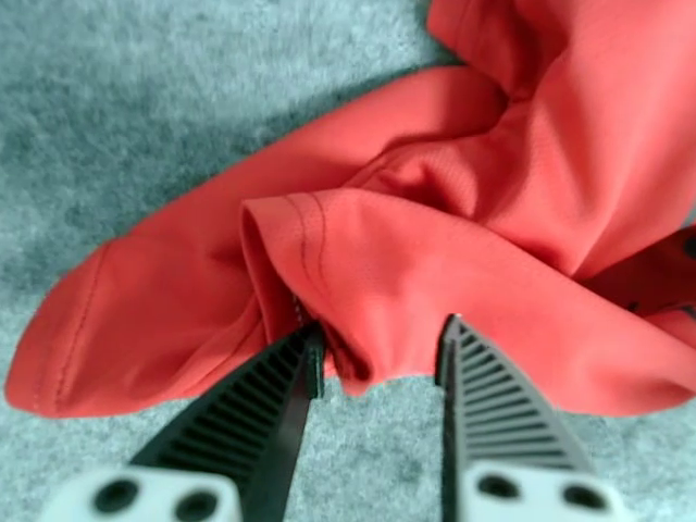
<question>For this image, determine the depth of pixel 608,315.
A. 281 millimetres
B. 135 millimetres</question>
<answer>B</answer>
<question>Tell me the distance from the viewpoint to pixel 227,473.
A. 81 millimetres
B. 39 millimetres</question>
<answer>A</answer>
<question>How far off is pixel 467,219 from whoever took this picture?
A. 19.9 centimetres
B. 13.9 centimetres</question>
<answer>B</answer>
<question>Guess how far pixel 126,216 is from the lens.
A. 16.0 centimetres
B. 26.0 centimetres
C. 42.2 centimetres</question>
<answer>A</answer>
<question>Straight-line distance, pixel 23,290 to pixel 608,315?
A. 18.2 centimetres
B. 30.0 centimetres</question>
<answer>A</answer>
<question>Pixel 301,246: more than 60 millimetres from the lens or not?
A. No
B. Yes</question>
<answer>B</answer>
